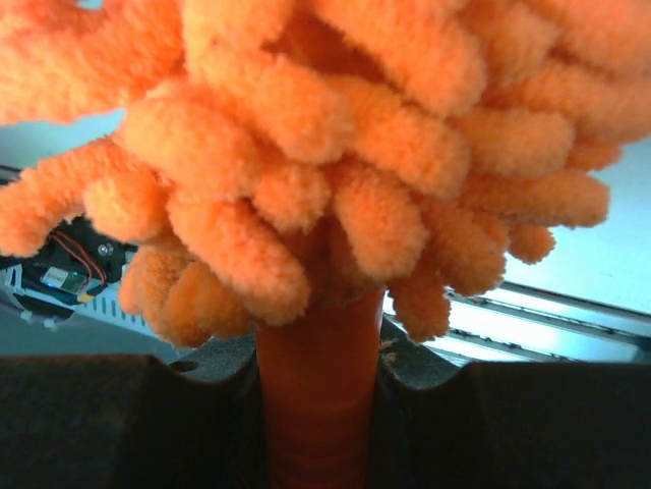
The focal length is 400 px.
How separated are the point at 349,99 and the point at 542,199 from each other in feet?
0.118

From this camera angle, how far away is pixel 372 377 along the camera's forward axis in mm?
83

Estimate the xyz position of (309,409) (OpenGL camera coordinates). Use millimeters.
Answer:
(-3, -32, -81)

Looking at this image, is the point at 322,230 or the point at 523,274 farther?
the point at 523,274

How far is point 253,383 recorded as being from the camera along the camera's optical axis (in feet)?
0.251

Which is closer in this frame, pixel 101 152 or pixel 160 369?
pixel 160 369

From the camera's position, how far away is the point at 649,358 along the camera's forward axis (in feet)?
0.896

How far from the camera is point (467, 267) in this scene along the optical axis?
64 mm

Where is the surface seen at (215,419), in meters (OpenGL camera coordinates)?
(-0.015, -0.023, -0.054)

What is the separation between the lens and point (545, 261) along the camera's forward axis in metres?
0.275

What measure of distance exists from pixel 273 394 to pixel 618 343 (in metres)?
0.294

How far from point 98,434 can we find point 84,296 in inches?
15.90

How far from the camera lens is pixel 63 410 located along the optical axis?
0.034 m

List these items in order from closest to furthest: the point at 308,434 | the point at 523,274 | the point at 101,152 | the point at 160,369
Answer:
the point at 160,369, the point at 101,152, the point at 308,434, the point at 523,274

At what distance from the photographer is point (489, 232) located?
0.067 metres

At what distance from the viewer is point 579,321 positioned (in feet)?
0.936

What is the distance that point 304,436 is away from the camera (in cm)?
8.4

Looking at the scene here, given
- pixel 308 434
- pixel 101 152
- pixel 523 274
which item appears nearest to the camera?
pixel 101 152

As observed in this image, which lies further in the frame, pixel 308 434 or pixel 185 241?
pixel 308 434

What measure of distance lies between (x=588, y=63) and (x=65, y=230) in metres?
0.411

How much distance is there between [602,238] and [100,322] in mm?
437

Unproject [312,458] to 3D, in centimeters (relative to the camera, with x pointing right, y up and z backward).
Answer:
(-0.3, -4.6, -8.7)

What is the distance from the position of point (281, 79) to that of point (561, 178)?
1.87 inches
